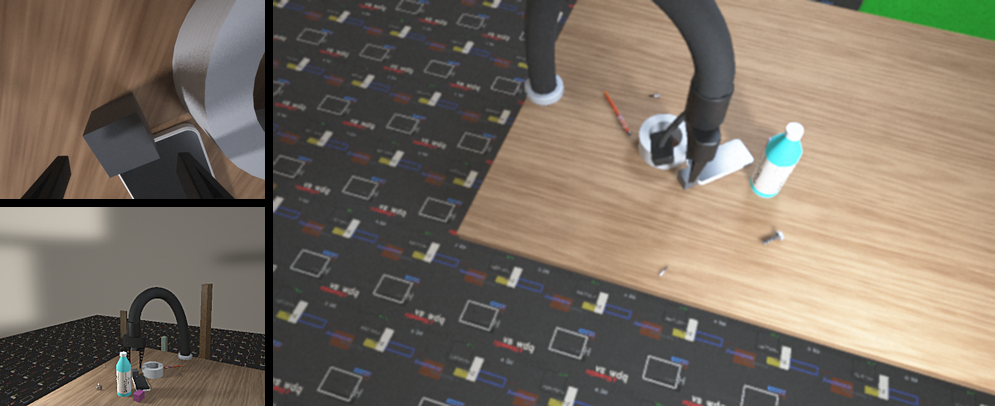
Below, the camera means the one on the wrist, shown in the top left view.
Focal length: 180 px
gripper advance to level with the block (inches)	0.5
